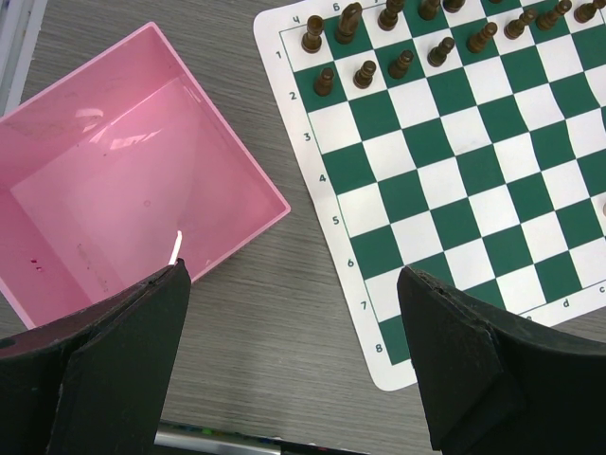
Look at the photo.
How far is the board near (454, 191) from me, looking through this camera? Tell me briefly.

Roughly 12.5 inches.

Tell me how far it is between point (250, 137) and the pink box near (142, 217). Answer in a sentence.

That's roughly 4.2 inches.

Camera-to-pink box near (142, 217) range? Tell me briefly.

Depth: 11.5 inches.

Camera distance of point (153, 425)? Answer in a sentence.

The depth is 4.3 inches.

